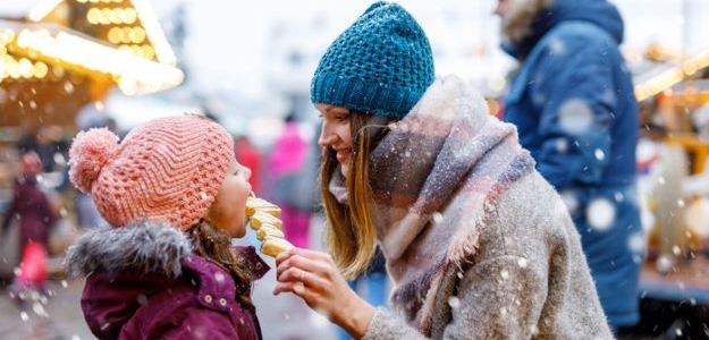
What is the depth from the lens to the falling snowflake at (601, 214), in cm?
359.8
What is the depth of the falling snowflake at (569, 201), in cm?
352.2
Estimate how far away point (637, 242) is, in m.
3.785
